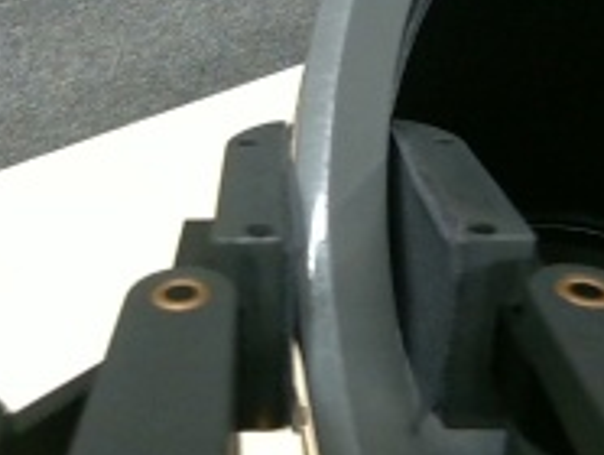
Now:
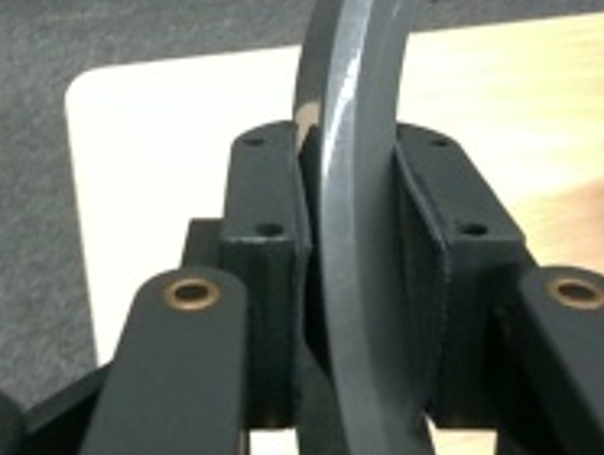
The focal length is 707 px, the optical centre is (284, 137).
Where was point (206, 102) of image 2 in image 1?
out of view
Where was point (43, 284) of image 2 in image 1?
out of view
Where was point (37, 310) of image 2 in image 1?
out of view
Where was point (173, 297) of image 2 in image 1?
on the gripper
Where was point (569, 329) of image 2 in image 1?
on the gripper
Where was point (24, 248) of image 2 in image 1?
out of view
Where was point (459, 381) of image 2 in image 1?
on the gripper
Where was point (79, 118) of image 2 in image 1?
out of view
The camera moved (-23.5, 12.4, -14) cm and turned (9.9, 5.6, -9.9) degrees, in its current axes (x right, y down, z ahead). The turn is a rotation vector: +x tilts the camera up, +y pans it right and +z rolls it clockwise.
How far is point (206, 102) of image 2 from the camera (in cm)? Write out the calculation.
In image 1: out of view, so can't triangulate
Depth by eye: about 47.2 cm
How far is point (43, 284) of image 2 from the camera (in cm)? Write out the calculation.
In image 1: out of view, so can't triangulate
Depth by eye: about 104.1 cm
